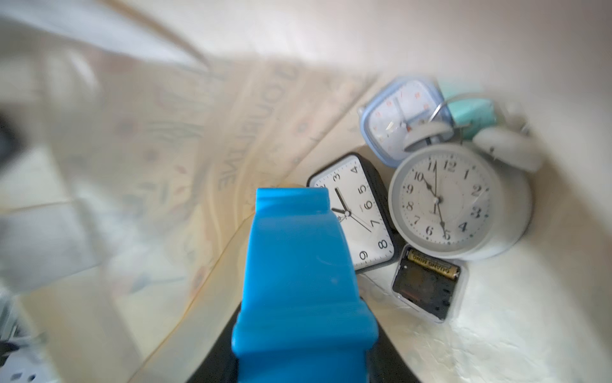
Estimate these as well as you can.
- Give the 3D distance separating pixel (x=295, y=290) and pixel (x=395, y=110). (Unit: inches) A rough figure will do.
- 9 in
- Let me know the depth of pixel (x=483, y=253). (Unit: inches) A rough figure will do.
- 8 in
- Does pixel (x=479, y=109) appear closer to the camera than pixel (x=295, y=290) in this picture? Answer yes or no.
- no
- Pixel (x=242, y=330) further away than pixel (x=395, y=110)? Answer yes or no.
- no
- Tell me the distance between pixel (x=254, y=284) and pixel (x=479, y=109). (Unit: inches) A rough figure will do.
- 9 in
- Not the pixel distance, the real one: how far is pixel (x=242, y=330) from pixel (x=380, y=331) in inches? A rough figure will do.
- 2 in
